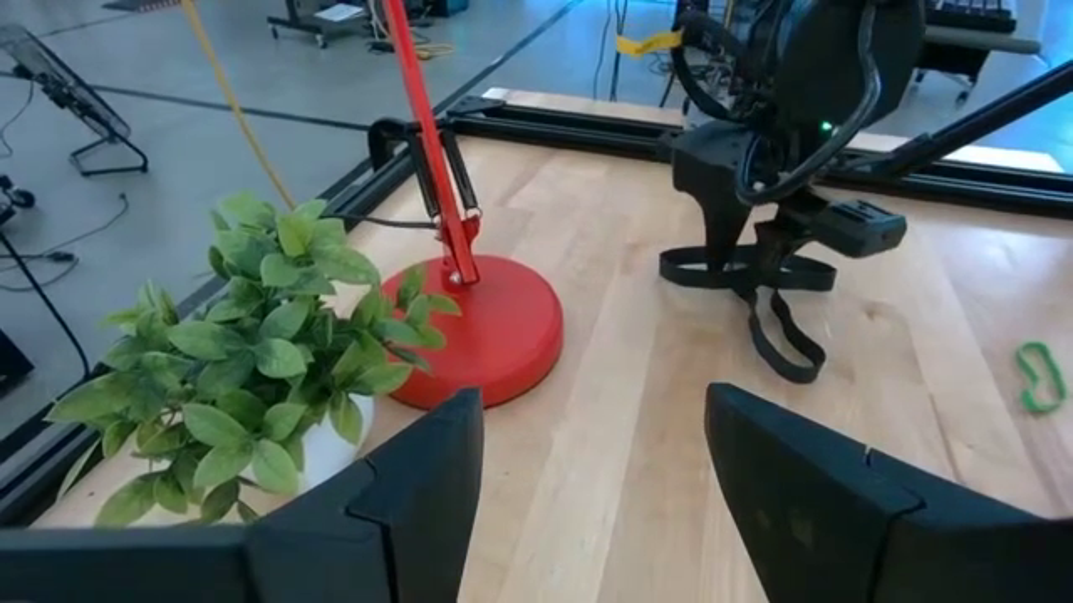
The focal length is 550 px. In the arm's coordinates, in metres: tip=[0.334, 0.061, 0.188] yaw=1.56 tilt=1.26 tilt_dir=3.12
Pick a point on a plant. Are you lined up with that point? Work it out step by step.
Plant: at (225, 379)
Going straight down, the gripper lands: below the picture
Gap right in the picture ~ -0.134 m
Gap up in the picture ~ 0.077 m
Picture right, in the arm's axes = (cos(yaw), sin(yaw)) = (cos(1.56), sin(1.56)) = (0.011, 1.000)
Picture up, in the arm's axes = (-sin(yaw), cos(yaw)) = (-1.000, 0.011)
Move = gap right * picture right + gap up * picture up = -0.134 * (0.011, 1.000) + 0.077 * (-1.000, 0.011) = (-0.078, -0.133) m
Target = tip + move = (0.334, 0.061) + (-0.078, -0.133) = (0.256, -0.072) m
Distance to move = sqrt((-0.078)**2 + (-0.133)**2) = 0.154 m
Lined up (within 0.02 m)? 0.154 >= 0.02, so no
